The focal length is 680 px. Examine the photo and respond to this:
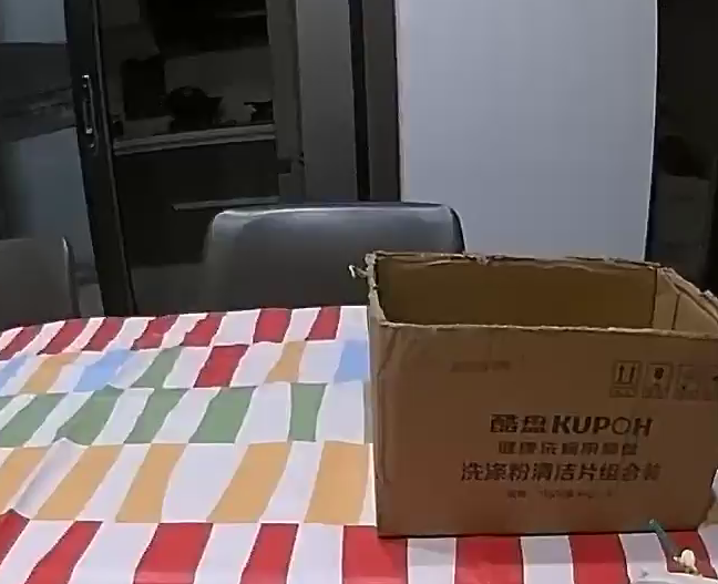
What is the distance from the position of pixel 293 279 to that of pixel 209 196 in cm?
277.3

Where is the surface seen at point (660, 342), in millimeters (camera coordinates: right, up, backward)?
(175, -21, -370)

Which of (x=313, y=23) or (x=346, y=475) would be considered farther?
(x=313, y=23)

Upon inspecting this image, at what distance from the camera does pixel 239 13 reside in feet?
11.508

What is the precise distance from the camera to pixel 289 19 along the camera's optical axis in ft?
5.606

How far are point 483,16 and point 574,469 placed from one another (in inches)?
50.68

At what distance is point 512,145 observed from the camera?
1.531 metres

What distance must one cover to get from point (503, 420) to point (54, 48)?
167.9 cm

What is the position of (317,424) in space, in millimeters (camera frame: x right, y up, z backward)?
(-35, -113, -572)

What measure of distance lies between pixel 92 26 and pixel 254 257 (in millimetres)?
1024

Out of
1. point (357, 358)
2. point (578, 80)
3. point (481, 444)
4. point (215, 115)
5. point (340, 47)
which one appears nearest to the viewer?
point (481, 444)

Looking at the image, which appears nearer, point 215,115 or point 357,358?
point 357,358

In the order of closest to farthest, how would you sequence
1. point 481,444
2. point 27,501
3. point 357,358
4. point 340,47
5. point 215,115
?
point 481,444, point 27,501, point 357,358, point 340,47, point 215,115

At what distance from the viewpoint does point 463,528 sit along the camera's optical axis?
0.419 m

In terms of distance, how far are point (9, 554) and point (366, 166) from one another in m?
1.294

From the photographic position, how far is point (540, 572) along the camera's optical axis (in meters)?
0.388

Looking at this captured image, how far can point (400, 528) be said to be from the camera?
420 mm

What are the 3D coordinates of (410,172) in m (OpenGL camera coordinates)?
(0.118, 0.281, -1.566)

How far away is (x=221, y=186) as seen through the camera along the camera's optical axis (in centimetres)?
358.5

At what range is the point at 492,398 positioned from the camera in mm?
386

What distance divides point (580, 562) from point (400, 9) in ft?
4.367

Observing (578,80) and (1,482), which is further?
(578,80)

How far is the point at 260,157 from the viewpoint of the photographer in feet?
11.614
